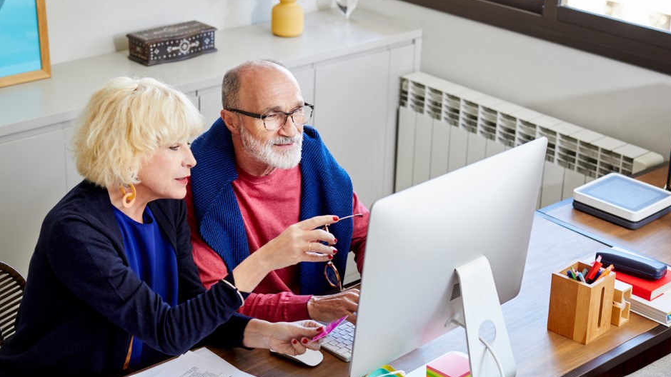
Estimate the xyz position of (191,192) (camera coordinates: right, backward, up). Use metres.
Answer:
(-0.36, -2.33, -0.01)

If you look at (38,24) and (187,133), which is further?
(38,24)

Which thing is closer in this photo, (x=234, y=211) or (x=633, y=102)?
(x=234, y=211)

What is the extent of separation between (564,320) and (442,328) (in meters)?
0.37

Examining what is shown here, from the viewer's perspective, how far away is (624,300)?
2185 mm

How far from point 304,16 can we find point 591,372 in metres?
2.41

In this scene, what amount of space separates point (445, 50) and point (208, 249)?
1846 mm

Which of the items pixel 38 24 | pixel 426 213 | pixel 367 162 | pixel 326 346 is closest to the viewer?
pixel 426 213

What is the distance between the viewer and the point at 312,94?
3.57 m

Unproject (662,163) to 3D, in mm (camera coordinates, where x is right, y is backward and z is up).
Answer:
(1081, -3087, 82)

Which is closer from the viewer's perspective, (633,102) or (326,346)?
(326,346)

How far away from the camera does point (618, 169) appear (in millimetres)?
3174

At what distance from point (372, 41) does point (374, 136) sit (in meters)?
0.42

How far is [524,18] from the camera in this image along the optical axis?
349cm

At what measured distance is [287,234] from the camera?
6.76 ft

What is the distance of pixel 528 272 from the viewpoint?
239 cm

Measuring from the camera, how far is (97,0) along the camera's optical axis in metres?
3.39

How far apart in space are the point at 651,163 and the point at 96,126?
1.89m

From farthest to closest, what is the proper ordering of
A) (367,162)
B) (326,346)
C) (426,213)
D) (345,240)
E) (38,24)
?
(367,162)
(38,24)
(345,240)
(326,346)
(426,213)

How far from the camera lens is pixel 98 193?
2.02 meters

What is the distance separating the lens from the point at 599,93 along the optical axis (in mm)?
3318

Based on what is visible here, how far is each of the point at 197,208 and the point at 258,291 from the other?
0.27 metres

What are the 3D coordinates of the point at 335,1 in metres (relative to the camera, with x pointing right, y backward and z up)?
(0.00, -3.92, 0.79)
